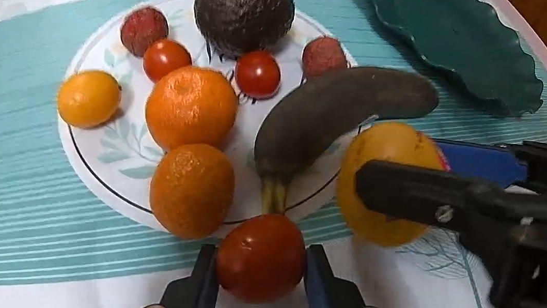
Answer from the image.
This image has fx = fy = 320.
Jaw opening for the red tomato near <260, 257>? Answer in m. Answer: 0.03 meters wide.
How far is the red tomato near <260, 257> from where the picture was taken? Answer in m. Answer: About 0.10 meters from the camera.
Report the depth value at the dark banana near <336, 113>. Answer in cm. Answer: 16 centimeters from the camera.
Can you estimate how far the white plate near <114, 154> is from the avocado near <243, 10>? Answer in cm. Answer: That's roughly 11 centimeters.
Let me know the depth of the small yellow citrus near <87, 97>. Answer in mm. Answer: About 143 millimeters from the camera.
